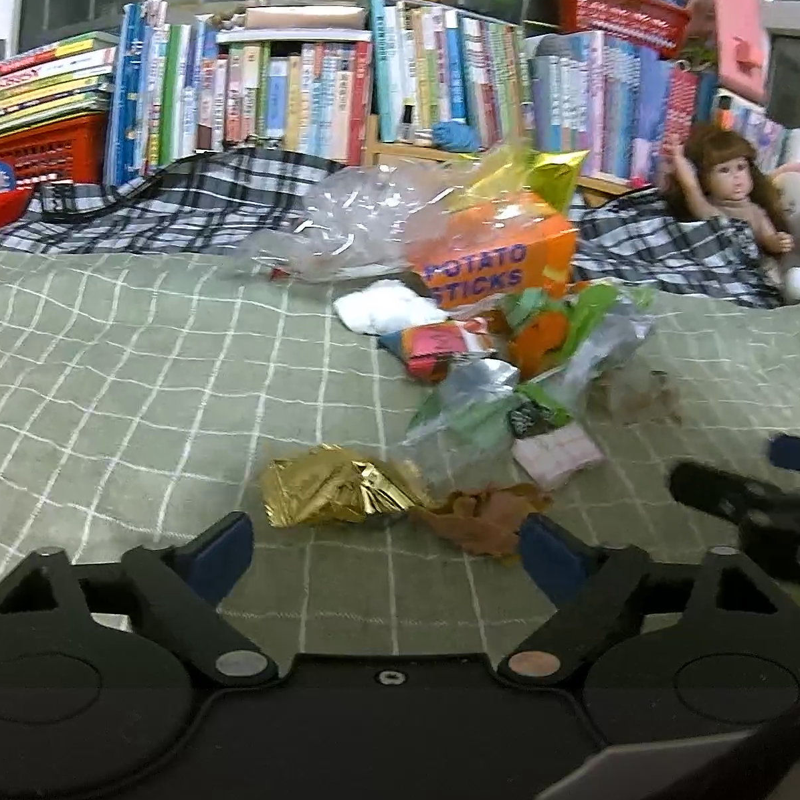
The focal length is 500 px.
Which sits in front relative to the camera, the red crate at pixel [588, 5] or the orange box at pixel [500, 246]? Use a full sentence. Comparing the red crate at pixel [588, 5] with the orange box at pixel [500, 246], the nearer to the camera is the orange box.
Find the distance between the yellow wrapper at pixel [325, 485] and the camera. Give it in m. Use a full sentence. The distance between the lens and the yellow wrapper at pixel [325, 485] is 0.177 m.
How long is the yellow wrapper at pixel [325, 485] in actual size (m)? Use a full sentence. Lengthwise, the yellow wrapper at pixel [325, 485] comes in at around 0.060 m.
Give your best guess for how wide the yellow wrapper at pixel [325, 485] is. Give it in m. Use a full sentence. The yellow wrapper at pixel [325, 485] has a width of 0.028 m.
